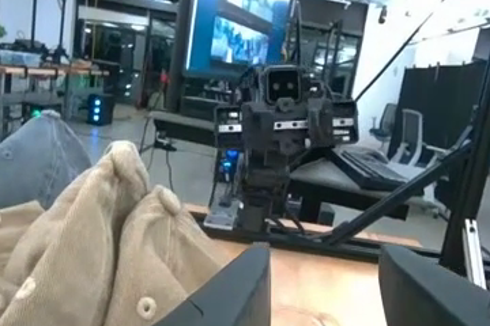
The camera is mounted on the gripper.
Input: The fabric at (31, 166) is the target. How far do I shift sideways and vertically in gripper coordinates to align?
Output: It's 198 mm to the left and 48 mm down.
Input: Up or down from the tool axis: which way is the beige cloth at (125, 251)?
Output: The gripper should go down.
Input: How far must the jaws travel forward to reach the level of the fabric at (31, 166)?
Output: 218 mm or so.
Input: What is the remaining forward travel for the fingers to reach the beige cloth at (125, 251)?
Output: 68 mm in the pointing direction.
